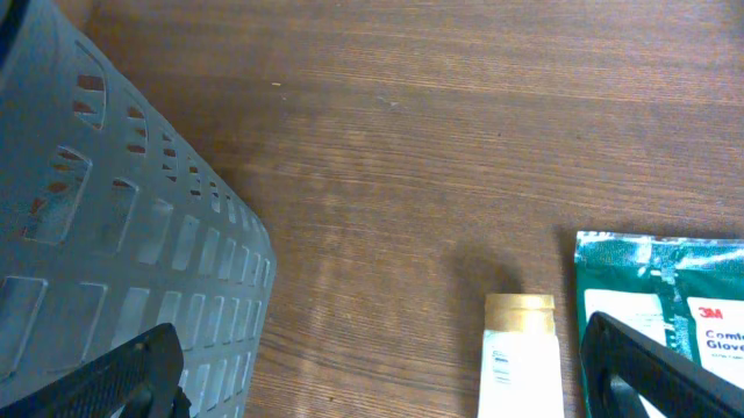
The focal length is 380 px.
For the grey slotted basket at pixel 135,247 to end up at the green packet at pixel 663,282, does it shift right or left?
Right.
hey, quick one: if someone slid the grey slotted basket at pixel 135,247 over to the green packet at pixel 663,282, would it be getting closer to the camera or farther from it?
Farther.
